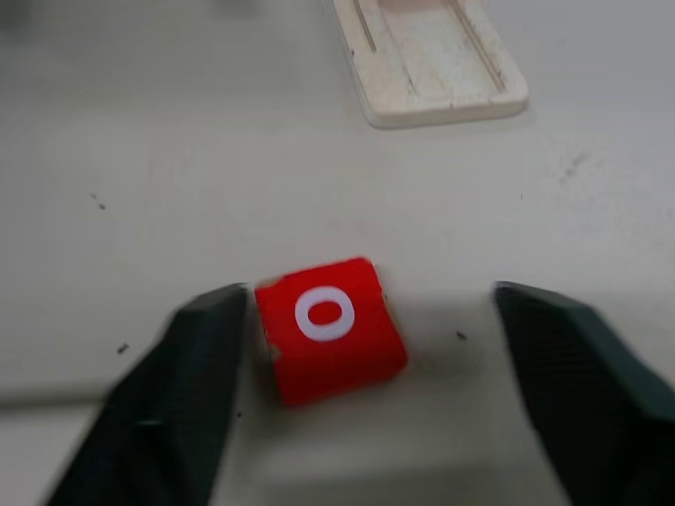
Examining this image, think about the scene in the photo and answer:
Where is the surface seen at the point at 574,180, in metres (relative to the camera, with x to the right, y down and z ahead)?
(0.076, -0.023, 0.130)

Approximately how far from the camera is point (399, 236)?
0.118 metres

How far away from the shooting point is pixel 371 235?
0.118 meters

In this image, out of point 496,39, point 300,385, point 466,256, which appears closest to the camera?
point 300,385

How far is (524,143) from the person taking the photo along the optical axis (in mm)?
137

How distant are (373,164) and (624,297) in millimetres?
79

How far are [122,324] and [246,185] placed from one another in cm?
5.1

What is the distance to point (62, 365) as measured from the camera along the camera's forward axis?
0.097 meters

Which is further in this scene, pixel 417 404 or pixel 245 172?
pixel 245 172

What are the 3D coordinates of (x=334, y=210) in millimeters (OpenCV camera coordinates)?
(1, -12, 121)

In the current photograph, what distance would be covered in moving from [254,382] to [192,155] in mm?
73

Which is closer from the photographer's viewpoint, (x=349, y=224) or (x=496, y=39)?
(x=349, y=224)

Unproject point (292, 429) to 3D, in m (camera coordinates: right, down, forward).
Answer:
(-0.009, 0.040, 0.093)

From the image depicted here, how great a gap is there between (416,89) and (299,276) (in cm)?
8.4

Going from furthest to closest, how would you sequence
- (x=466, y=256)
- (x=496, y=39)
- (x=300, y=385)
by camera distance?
1. (x=496, y=39)
2. (x=466, y=256)
3. (x=300, y=385)

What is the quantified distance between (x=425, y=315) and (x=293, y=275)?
0.116ft

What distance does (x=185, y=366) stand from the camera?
66mm

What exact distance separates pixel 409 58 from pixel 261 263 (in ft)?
0.317

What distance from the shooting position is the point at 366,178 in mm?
127

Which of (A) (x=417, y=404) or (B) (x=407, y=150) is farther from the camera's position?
(B) (x=407, y=150)

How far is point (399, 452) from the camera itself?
9.0 cm

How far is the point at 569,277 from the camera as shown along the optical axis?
11.2 cm

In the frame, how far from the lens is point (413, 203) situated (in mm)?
123
